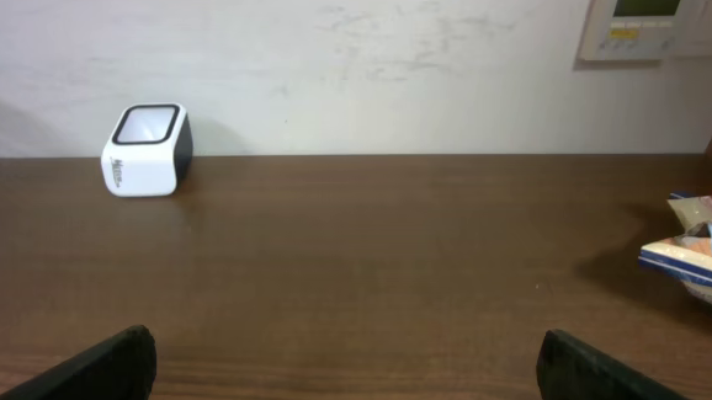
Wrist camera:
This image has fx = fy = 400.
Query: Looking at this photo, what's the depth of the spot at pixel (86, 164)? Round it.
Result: 60 cm
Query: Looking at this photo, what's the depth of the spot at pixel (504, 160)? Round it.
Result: 62 cm
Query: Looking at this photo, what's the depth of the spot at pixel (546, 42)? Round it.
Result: 56 cm
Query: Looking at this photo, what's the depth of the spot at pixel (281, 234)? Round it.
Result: 44 cm
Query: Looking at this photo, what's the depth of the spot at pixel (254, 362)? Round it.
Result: 29 cm
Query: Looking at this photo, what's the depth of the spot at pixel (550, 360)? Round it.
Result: 9 cm
